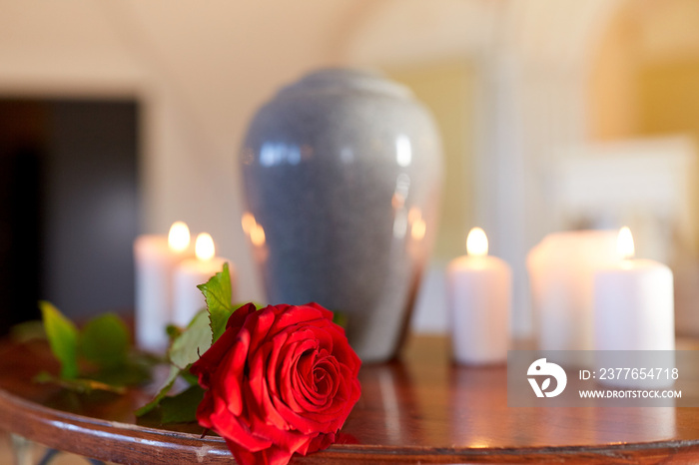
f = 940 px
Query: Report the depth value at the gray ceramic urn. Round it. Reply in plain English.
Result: From the viewpoint of this photo, the gray ceramic urn is 31 inches away.
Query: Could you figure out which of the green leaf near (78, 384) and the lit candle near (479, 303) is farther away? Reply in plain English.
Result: Out of the green leaf near (78, 384) and the lit candle near (479, 303), the one further from the camera is the lit candle.
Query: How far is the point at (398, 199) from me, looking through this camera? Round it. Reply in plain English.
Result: The point at (398, 199) sits 32 inches from the camera.
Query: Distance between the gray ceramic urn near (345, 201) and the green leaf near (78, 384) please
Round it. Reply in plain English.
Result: From the gray ceramic urn near (345, 201) to the green leaf near (78, 384) it is 10 inches.
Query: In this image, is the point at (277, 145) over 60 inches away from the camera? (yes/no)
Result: no
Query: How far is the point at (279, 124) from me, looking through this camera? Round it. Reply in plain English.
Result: Looking through the camera, the point at (279, 124) is about 32 inches away.
